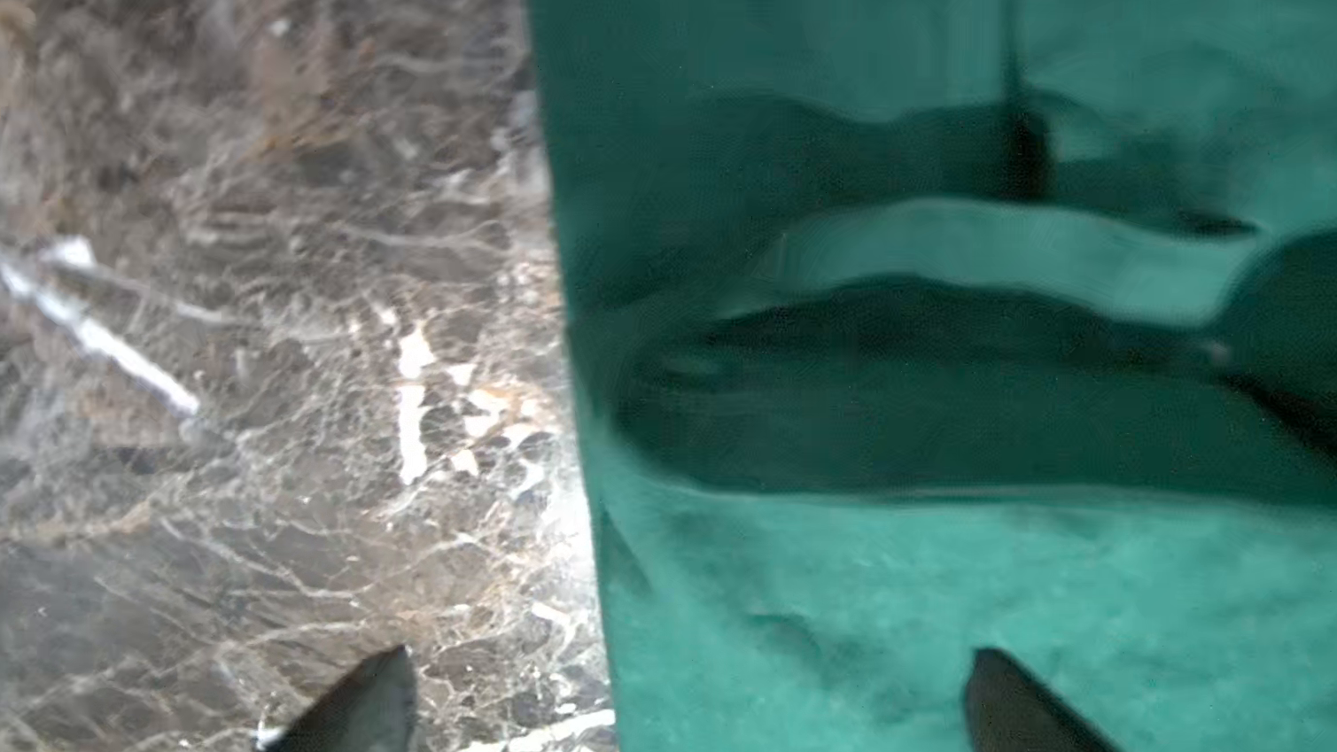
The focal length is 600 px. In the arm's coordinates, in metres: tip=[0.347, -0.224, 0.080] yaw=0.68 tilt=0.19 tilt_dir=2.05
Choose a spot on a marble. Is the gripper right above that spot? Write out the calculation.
Marble: at (206, 445)
Going straight down, the gripper lands at: (667, 473)
Offset right in the picture: about -0.118 m
Offset up in the picture: about 0.009 m
Picture right, in the arm's axes = (cos(yaw), sin(yaw)) = (cos(0.68), sin(0.68)) = (0.778, 0.629)
Picture up, in the arm's axes = (-sin(yaw), cos(yaw)) = (-0.629, 0.778)
Move = offset right * picture right + offset up * picture up = -0.118 * (0.778, 0.629) + 0.009 * (-0.629, 0.778) = (-0.097, -0.067) m
Target = tip + move = (0.347, -0.224) + (-0.097, -0.067) = (0.250, -0.291) m
Length of the move = sqrt((-0.097)^2 + (-0.067)^2) = 0.118 m
Lined up (within 0.02 m)? 0.118 >= 0.02, so no
